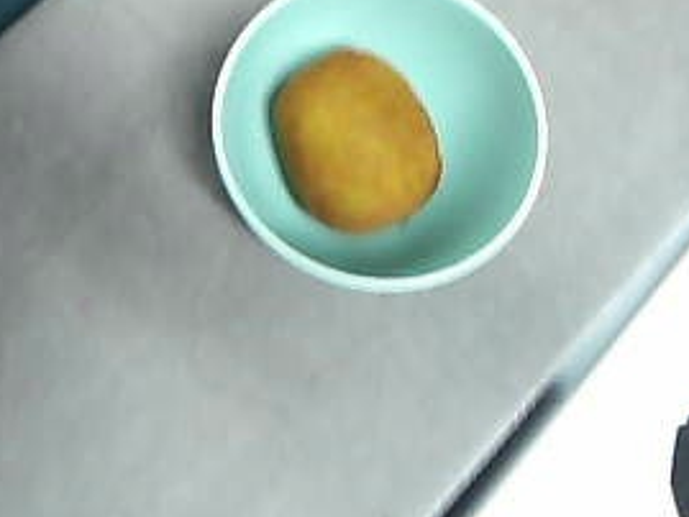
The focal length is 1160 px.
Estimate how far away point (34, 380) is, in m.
0.43
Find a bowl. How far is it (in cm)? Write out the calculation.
Pixel: (498, 88)
Edges: (211, 130), (546, 130)
Size in the image = 546 - 211 = 335 px
Actual size ~ 12.1 cm
Depth = focal length * actual size / size in the image = 1160 * 12.1 / 335 = 41.9 cm
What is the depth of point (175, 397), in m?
0.43
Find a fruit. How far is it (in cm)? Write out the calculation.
Pixel: (352, 139)
Edges: (317, 60), (391, 226)
Size in the image = sqrt((391 - 317)**2 + (226 - 60)**2) = 182 px
Actual size ~ 6.8 cm
Depth = focal length * actual size / size in the image = 1160 * 6.8 / 182 = 43.3 cm
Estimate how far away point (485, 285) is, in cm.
45.5
